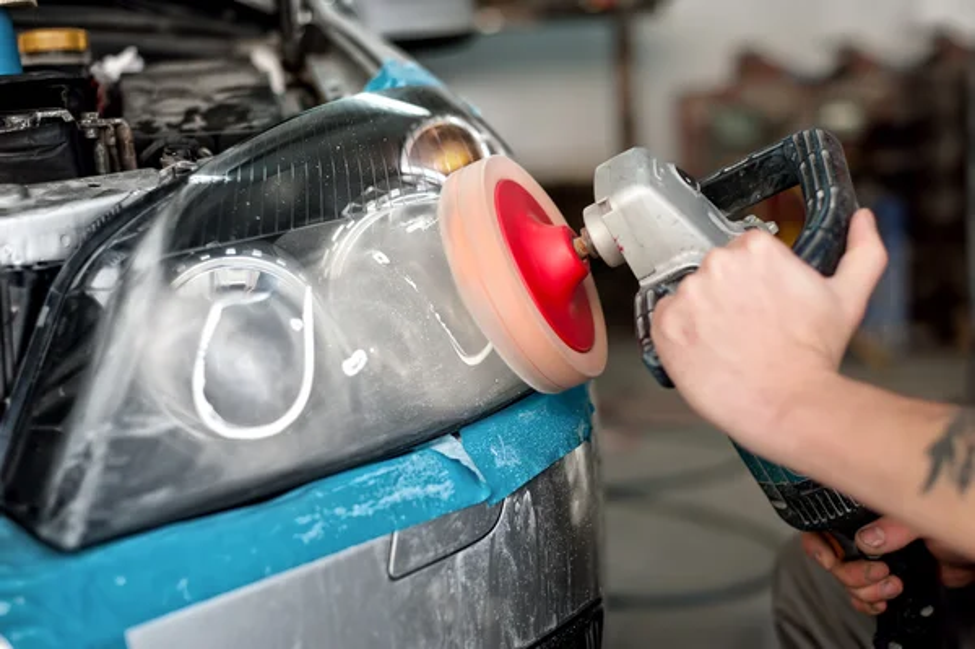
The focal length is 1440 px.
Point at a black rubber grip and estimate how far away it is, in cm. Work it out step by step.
Pixel: (762, 184)
Edge pixels: (642, 337), (840, 148)
Apparent size = sqrt((840 - 642)^2 + (337 - 148)^2) = 274 px
Physical size: about 19.0 cm
Distance from the camera = focal length * physical size / apparent size = 1440 * 19.0 / 274 = 99.9 cm
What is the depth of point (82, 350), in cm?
92.3
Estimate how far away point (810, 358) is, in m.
0.902
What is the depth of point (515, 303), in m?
0.972
